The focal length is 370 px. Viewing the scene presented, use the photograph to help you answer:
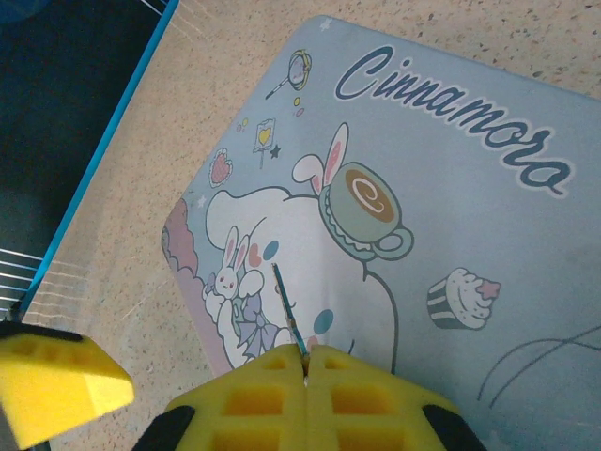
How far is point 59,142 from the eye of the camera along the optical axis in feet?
1.800

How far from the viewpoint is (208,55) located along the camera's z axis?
0.397 meters

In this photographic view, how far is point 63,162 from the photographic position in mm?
559

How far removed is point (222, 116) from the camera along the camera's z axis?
13.17 inches

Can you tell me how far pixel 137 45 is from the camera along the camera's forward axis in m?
0.576

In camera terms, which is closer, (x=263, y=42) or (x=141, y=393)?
(x=141, y=393)

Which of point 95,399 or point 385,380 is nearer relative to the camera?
point 385,380

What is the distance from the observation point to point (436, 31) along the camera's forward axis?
0.686 ft

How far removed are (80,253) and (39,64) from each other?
278 millimetres

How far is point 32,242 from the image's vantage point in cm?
56.5

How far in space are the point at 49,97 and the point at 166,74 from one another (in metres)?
0.204

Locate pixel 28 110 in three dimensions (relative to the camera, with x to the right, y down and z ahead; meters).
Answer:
(-0.386, -0.168, 0.513)

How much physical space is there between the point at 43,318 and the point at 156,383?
0.974 feet

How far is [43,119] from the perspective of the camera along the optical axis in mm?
528

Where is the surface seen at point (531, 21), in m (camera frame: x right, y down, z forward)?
(0.110, -0.100, 0.175)

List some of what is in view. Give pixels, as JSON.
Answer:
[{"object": "pale blue rectangular tin lid", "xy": [441, 244]}]

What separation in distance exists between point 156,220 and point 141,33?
38.9cm

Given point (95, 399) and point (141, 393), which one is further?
point (141, 393)
